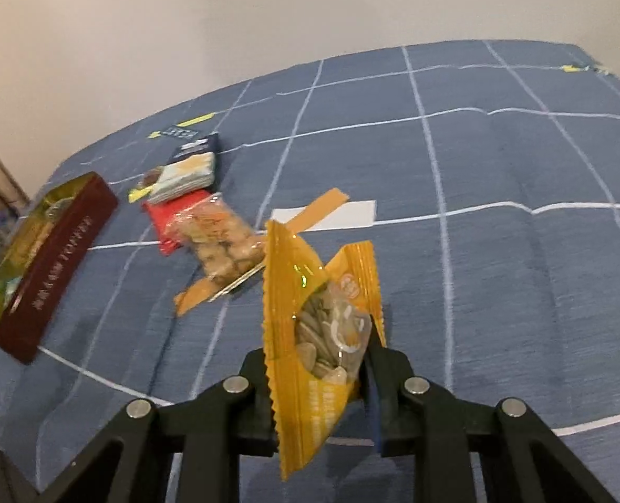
Q1. Where along the depth axis is the point at x=501, y=295, counting from the camera?
A1. ~13.7 centimetres

Q2. How far away from the viewer does the point at x=207, y=147 sit?
A2. ~30.7 centimetres

Q3. Would you say the point at x=394, y=316 lies more than 34 centimetres from where the camera is? Return a boolean.
A3. False

